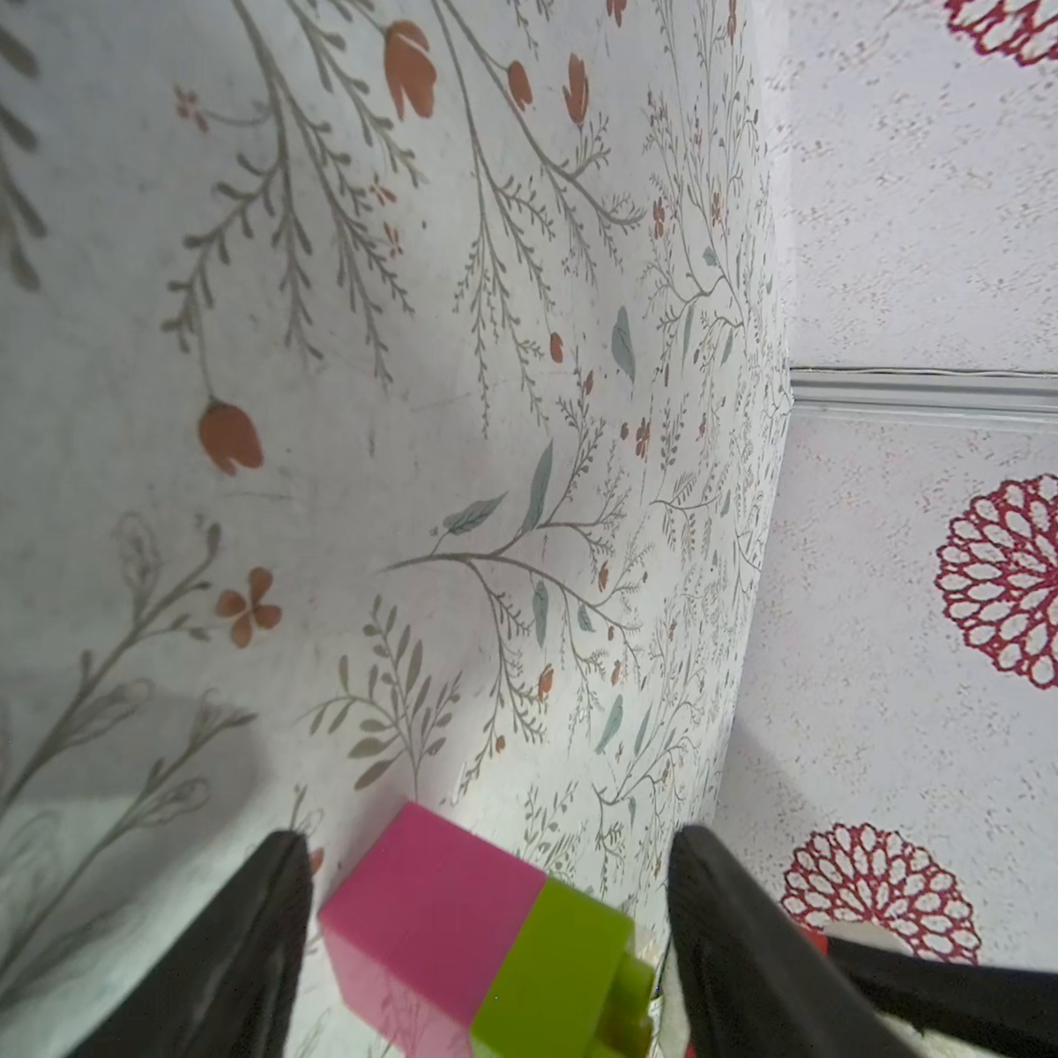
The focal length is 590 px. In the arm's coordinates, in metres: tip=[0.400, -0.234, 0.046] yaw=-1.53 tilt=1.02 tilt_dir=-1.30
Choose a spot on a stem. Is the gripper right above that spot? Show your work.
Stem: at (555, 971)
Going straight down, the gripper lands at: (327, 769)
Error right in the picture ≈ 0.007 m
Error up in the picture ≈ -0.024 m
Picture right, in the arm's axes = (cos(yaw), sin(yaw)) = (cos(-1.53), sin(-1.53)) = (0.041, -0.999)
Picture up, in the arm's axes = (-sin(yaw), cos(yaw)) = (0.999, 0.041)
Move = error right × picture right + error up × picture up = 0.007 × (0.041, -0.999) + (-0.024) × (0.999, 0.041) = (-0.024, -0.008) m
Goal = tip + move = (0.400, -0.234) + (-0.024, -0.008) = (0.376, -0.242) m
Distance to move = √((-0.024)² + (-0.008)²) = 0.025 m
Lined up (within 0.02 m)? 0.025 ≥ 0.02, so no
